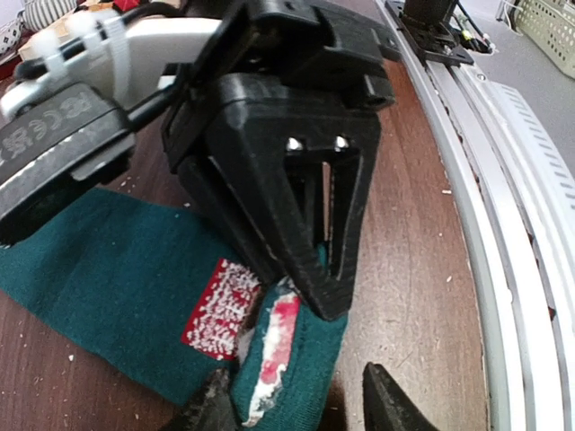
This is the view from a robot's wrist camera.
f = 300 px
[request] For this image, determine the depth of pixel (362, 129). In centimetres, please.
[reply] ~10.4 cm
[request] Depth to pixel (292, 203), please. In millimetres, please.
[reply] ~89 mm
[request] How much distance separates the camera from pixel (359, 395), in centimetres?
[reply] ~10.9 cm
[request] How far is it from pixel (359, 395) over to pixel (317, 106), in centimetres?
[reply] ~11.1 cm
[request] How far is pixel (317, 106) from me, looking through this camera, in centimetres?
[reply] ~9.1 cm
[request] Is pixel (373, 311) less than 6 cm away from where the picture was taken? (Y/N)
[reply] N
